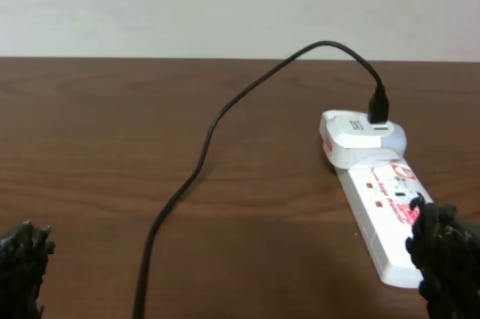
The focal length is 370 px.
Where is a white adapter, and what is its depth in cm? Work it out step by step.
Position in the image: (364, 146)
Edges: (352, 208), (417, 179)
Size in pixels = sqrt((417 - 352)^2 + (208 - 179)^2) = 71 px
Physical size: about 6.3 cm
Distance = focal length * physical size / size in pixels = 370 * 6.3 / 71 = 32.8 cm
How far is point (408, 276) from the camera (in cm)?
25.5
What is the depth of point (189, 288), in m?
0.263
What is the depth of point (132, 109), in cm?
47.7
